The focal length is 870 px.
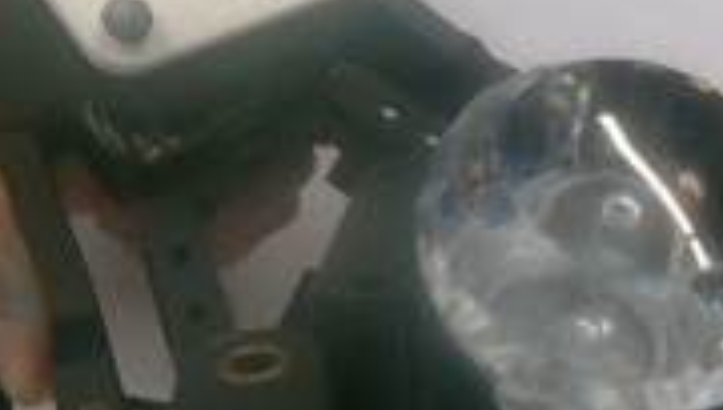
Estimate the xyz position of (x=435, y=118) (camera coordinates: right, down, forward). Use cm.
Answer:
(1.5, -1.7, 17.4)

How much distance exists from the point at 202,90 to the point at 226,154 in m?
0.015

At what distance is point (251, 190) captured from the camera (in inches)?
7.70

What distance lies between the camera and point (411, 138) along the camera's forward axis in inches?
6.80

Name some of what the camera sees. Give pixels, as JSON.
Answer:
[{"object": "clear glass ball handle", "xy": [616, 243]}]

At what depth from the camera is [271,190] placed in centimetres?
20.2

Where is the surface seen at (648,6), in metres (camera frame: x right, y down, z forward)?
(0.132, -0.092, 0.385)

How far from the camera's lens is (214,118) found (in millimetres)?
156

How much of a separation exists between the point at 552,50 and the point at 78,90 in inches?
9.92

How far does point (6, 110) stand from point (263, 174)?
0.054m

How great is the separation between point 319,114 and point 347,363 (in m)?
0.102

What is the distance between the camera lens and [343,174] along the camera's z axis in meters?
0.199

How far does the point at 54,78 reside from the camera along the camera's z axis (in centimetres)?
15.3

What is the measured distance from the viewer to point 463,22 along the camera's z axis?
15.07 inches

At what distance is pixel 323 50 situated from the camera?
163 mm

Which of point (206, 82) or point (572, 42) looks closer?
point (206, 82)

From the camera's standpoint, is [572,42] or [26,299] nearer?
[26,299]
